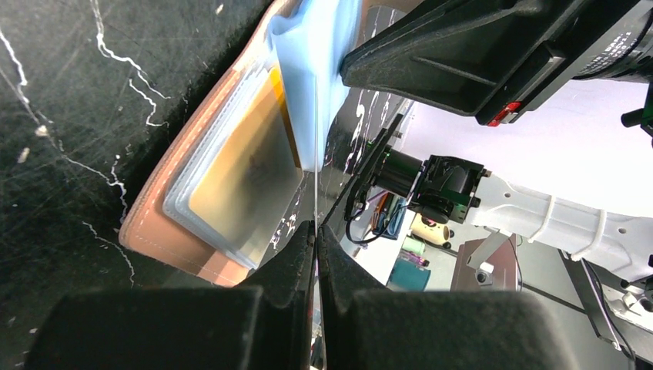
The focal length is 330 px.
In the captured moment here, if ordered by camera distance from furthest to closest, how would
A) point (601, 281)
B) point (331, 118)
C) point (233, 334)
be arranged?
point (601, 281)
point (331, 118)
point (233, 334)

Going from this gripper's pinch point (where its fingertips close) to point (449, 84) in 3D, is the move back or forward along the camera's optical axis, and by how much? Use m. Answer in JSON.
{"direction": "forward", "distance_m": 0.039}

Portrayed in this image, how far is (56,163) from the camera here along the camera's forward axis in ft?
0.223

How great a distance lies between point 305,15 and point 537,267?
12.497ft

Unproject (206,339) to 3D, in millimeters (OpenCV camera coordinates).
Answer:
(-10, 14, 30)

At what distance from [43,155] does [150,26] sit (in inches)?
1.40

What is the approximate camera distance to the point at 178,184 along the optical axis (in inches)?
3.48

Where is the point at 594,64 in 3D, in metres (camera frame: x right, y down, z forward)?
(0.147, -0.066, 0.176)

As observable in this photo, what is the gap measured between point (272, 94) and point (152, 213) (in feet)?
0.195

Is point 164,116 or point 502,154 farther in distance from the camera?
point 502,154

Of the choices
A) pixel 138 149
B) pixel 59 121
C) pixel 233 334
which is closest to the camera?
pixel 233 334

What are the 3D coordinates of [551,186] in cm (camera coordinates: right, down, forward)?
(49.2, -0.3, 70.1)

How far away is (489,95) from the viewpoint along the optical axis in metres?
0.184

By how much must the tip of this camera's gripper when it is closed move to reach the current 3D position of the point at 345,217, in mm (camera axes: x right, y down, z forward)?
(37, 23, 318)

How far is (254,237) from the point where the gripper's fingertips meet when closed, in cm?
3.0

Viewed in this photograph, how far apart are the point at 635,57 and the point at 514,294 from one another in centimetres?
22.7

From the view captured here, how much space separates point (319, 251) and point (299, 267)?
0.018 m

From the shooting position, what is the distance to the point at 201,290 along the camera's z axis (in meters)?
0.034

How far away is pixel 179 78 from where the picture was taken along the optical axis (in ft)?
0.292

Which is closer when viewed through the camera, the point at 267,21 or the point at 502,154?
the point at 267,21

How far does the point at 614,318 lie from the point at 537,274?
113.17 inches

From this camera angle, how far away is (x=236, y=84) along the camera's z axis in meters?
0.101

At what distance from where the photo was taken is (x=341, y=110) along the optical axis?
238mm

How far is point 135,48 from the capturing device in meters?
0.074

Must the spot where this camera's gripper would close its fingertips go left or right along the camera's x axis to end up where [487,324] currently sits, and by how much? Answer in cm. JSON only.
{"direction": "right", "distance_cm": 1.8}

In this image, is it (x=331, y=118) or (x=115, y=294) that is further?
(x=331, y=118)

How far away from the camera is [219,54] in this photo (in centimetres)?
9.9
